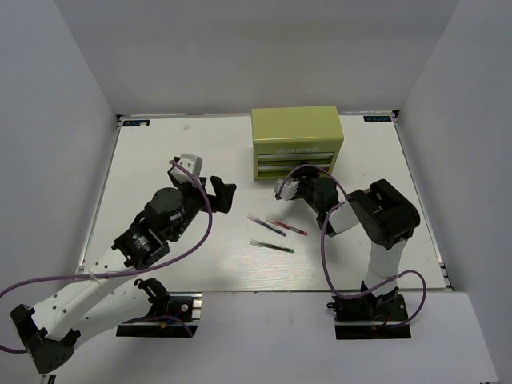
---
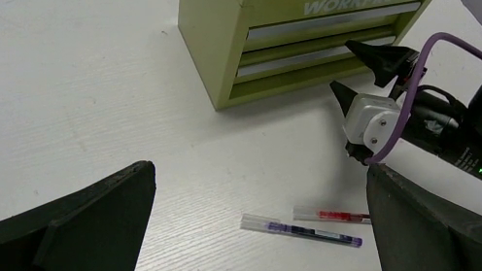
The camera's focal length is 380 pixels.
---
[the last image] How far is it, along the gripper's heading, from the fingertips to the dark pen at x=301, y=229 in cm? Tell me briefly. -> About 10.1 centimeters along the axis.
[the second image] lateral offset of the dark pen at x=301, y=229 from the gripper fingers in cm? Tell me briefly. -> Something like 3.7 centimeters right.
